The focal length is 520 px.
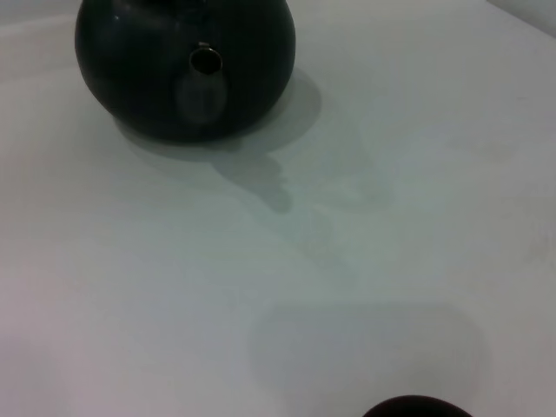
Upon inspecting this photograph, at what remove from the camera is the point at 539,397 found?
0.698 feet

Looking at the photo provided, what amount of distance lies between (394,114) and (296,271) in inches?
5.82

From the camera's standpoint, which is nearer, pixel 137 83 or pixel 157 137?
pixel 137 83

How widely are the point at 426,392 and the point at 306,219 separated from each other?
0.351 feet

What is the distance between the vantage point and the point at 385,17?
17.55 inches

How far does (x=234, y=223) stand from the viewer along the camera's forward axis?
11.03 inches

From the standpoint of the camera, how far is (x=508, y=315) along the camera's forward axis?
0.788ft

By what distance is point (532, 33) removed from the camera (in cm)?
42.4

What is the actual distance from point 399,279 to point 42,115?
25.1 cm

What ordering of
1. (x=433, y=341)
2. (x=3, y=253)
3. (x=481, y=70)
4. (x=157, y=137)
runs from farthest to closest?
(x=481, y=70) > (x=157, y=137) > (x=3, y=253) > (x=433, y=341)

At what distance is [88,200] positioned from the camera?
0.292m

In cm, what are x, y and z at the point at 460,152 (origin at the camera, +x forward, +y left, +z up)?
(32.2, -10.8, 3.5)

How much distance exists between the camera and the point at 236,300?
0.245 m

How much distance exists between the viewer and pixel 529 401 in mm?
212

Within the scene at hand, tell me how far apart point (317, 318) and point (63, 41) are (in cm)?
31.6

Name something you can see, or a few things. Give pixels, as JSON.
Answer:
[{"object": "teapot", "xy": [183, 69]}]

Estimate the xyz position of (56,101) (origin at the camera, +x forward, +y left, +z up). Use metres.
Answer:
(0.359, 0.154, 0.074)

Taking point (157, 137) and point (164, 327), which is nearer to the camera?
point (164, 327)
